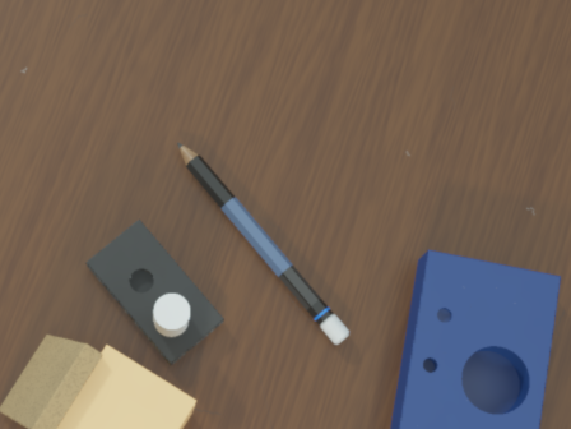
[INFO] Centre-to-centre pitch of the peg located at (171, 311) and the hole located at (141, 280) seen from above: 2 centimeters
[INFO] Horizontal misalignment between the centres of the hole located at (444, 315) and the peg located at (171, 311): 12 centimeters
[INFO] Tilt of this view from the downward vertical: 14 deg
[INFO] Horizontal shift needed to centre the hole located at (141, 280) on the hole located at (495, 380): 17 centimeters
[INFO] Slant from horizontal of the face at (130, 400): 0 deg
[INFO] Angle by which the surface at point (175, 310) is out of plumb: 90 deg
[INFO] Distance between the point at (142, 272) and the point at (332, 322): 9 centimeters
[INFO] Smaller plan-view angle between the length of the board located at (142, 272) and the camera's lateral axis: 49 deg
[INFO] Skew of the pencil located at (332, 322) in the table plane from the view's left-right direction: 50 deg
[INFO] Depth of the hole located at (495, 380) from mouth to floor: 2 centimeters
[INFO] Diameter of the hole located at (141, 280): 1 centimeter
